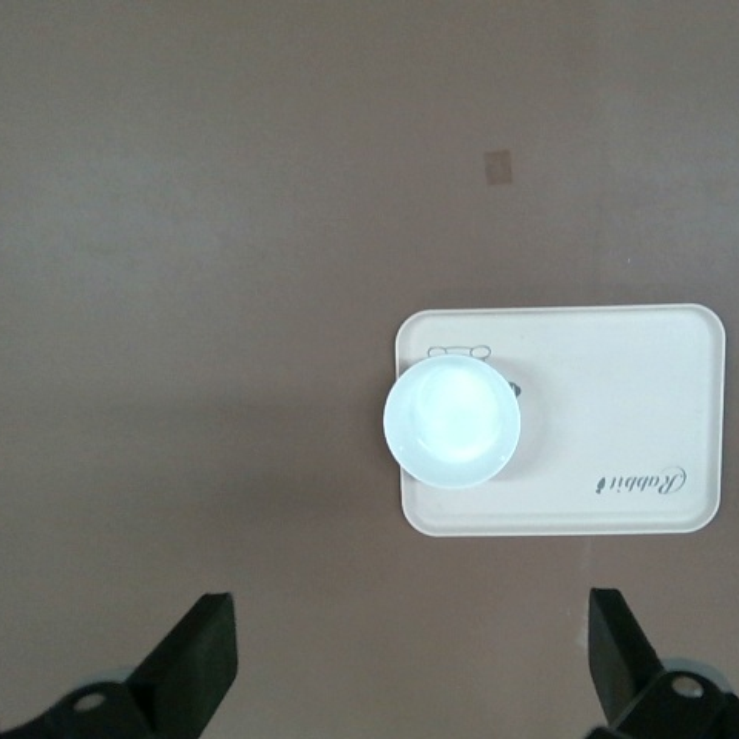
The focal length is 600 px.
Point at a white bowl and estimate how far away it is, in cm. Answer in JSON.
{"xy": [453, 408], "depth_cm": 55.5}
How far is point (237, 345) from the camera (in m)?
0.57
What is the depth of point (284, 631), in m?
0.61
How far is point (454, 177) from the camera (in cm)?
54.4
